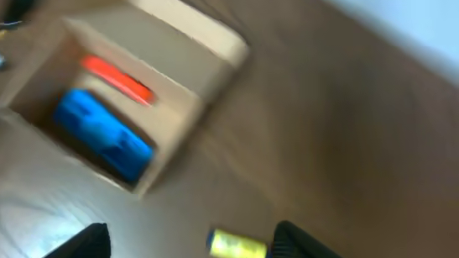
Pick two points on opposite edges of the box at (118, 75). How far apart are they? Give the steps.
Physical size ≈ 27.6 cm
Endpoints: (51, 26), (190, 128)
Size in pixels = √((190 − 51)² + (128 − 26)²) = 172 px
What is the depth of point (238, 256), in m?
0.374
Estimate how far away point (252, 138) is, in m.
0.416
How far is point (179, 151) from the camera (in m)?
0.408
